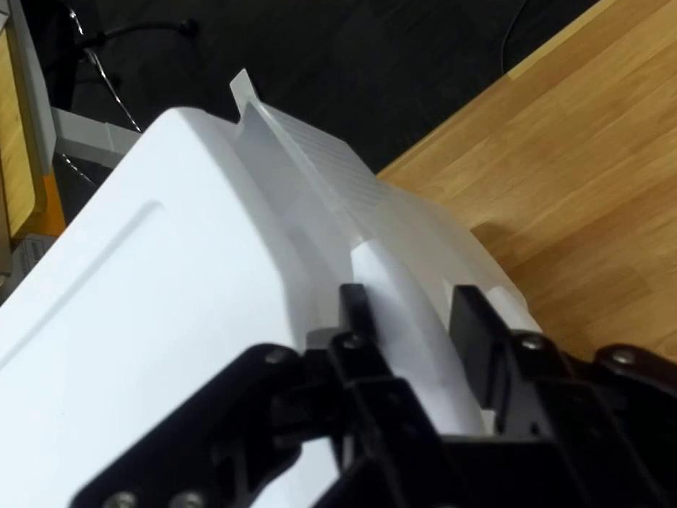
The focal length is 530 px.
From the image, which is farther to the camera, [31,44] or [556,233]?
[31,44]

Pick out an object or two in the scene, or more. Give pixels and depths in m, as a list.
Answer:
- white handle (400, 329): 0.164 m

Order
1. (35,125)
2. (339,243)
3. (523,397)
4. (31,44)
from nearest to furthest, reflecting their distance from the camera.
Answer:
(523,397) → (339,243) → (35,125) → (31,44)

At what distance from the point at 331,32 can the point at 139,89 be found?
977mm

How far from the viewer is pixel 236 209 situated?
190 millimetres

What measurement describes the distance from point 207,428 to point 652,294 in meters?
0.375

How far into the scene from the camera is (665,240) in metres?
0.378

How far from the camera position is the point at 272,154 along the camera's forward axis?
0.699 ft

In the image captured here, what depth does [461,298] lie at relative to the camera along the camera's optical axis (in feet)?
0.533

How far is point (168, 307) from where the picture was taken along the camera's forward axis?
21.9 centimetres

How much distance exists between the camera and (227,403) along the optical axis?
102 millimetres

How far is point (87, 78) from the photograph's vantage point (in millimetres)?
2131

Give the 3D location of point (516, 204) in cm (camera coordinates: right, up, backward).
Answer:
(14.5, 4.0, -44.0)

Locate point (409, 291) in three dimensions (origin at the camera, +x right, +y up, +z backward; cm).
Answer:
(2.2, -1.2, -16.7)

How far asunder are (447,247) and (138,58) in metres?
2.221

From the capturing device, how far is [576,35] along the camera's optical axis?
0.424 metres

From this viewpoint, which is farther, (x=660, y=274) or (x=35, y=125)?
(x=35, y=125)

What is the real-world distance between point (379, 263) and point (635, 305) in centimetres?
29.3
